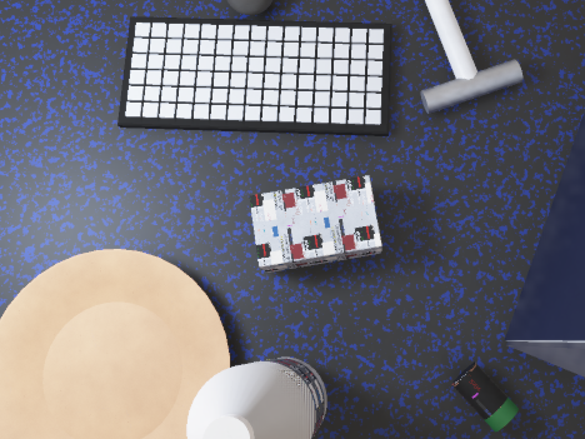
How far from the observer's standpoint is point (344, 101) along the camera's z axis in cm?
81.2

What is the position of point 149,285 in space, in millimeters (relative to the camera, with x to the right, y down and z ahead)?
(-150, 69, 809)

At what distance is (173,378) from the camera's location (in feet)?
2.620

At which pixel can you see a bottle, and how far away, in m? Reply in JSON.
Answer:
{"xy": [255, 422], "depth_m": 0.507}

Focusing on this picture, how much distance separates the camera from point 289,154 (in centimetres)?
82.7

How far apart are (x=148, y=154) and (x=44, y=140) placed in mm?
120

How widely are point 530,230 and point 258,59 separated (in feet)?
1.160

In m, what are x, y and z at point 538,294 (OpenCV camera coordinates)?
(0.227, 0.070, 0.682)

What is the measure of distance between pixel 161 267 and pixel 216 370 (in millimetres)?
121

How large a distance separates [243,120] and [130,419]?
0.332m

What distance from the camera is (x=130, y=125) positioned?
83.9 cm

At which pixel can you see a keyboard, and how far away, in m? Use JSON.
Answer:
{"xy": [256, 76], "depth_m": 0.827}

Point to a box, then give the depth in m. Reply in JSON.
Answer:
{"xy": [315, 224], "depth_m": 0.746}

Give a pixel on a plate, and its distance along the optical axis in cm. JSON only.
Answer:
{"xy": [100, 377], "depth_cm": 80.7}

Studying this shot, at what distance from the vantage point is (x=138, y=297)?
81.3 cm

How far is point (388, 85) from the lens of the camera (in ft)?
2.667

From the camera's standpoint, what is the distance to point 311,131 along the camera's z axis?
2.683 ft

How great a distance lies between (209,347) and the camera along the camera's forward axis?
78.7 centimetres
